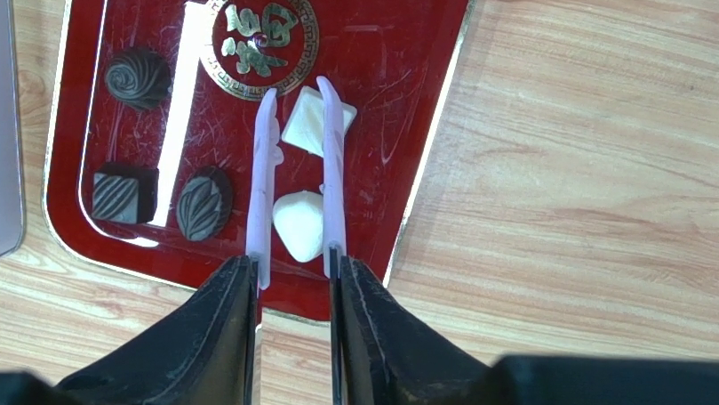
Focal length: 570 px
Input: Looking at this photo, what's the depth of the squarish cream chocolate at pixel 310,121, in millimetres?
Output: ~257mm
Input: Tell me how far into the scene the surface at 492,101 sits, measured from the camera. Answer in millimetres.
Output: ~267mm
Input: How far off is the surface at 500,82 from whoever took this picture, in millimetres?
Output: ~266mm
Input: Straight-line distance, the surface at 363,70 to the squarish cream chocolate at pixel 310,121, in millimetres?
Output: ~33mm
